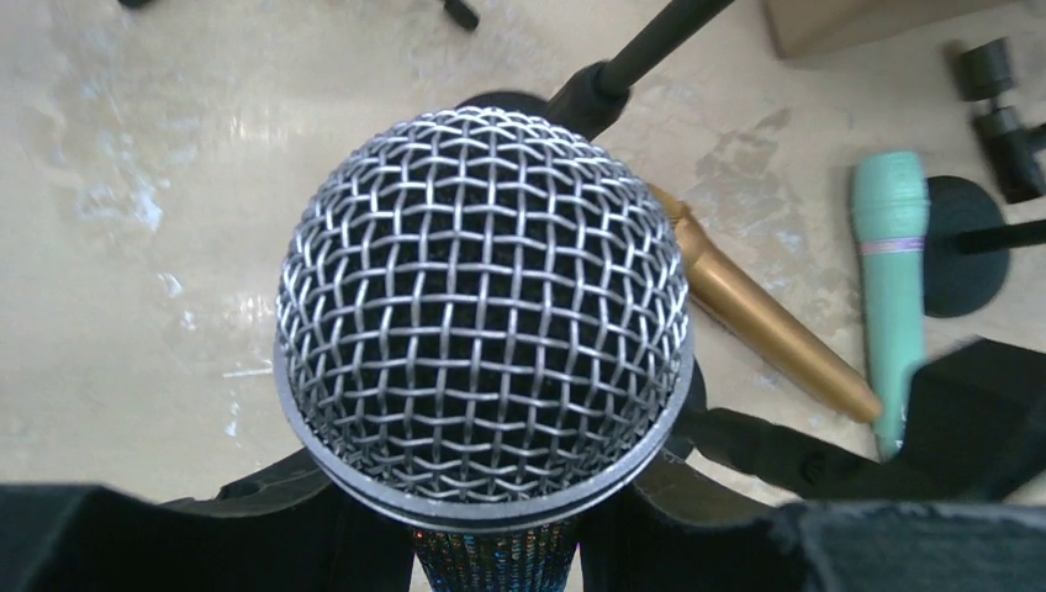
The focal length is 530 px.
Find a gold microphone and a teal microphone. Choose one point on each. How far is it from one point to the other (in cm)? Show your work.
Gold microphone: at (728, 295), depth ≈ 33.0 cm
Teal microphone: at (891, 202), depth ≈ 36.2 cm
Difference in the image plane ≈ 14.1 cm
Depth difference = 36.2 - 33.0 = 3.2 cm
Total distance = sqrt(difference in the image plane^2 + depth difference^2) = sqrt(14.1^2 + 3.2^2) = 14.5 cm
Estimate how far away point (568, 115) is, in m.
0.21
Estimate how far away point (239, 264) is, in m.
0.30
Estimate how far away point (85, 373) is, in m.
0.29
